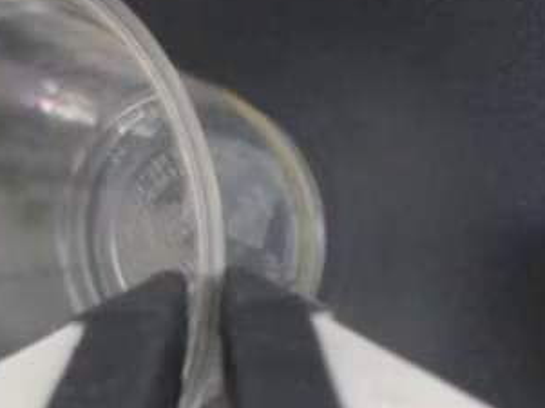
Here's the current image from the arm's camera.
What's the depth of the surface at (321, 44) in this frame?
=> Its depth is about 223mm.
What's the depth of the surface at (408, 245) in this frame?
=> Its depth is about 214mm.
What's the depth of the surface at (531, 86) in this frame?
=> Its depth is about 205mm.
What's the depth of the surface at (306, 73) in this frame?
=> Its depth is about 224mm.
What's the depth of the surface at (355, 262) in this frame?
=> Its depth is about 218mm.
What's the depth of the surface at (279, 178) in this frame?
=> Its depth is about 225mm.
